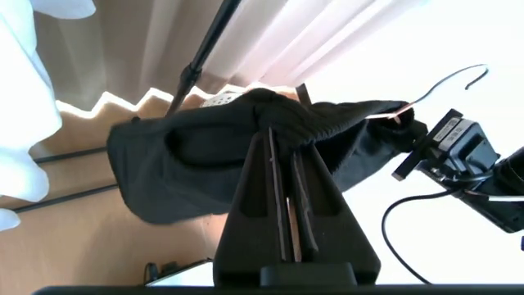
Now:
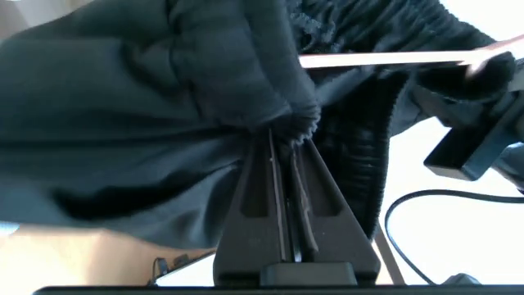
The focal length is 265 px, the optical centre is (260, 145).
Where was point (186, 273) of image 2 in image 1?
[176, 280]
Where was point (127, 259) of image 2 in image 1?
[116, 262]
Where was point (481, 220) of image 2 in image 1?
[450, 249]
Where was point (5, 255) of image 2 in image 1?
out of view
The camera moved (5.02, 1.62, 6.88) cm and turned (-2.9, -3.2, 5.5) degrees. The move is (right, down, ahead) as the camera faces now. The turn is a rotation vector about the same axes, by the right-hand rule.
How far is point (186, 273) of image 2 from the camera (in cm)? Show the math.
Same point in image 1: (176, 280)
Lens distortion: small
Without the rotation = (176, 280) rotated by (2.9, 3.2, -5.5) degrees = (206, 268)
Disparity in x = 206 − 186 = 20 px
Pixels from centre = 206 − 260 = -54 px
Depth = (focal length × move right − pixels from centre × move ahead) / disparity = (265 × 5.02 − (-54) × 6.88) / 20 = (1330.3 − (-371.52)) / 20 = 1701.82 / 20 = 85.1 cm
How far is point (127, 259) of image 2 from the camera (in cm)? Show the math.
Same point in image 1: (116, 262)
Lens distortion: small
Without the rotation = (116, 262) rotated by (2.9, 3.2, -5.5) degrees = (148, 255)
Disparity in x = 148 − 127 = 21 px
Pixels from centre = 148 − 260 = -112 px
Depth = (focal length × move right − pixels from centre × move ahead) / disparity = (265 × 5.02 − (-112) × 6.88) / 21 = (1330.3 − (-770.56)) / 21 = 2100.86 / 21 = 100.0 cm
